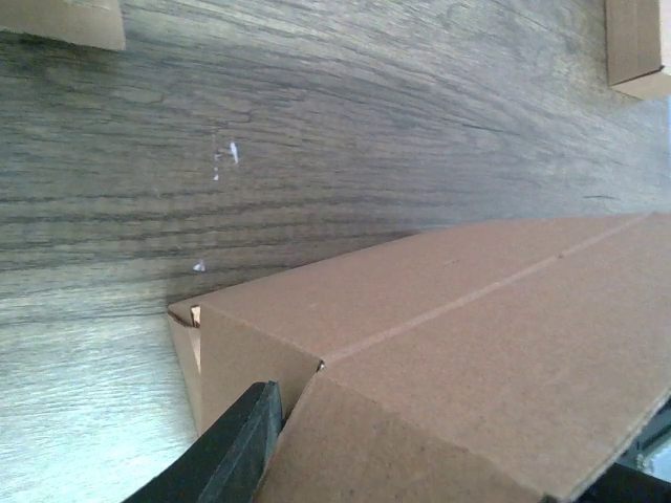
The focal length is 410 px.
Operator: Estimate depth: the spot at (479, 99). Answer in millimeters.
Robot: 333
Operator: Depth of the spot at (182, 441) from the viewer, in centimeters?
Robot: 20.3
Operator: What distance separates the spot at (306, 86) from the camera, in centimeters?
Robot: 24.5
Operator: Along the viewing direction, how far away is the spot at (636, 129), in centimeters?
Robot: 49.7
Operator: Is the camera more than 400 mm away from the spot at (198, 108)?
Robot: no
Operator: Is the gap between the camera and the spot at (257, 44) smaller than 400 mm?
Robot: yes
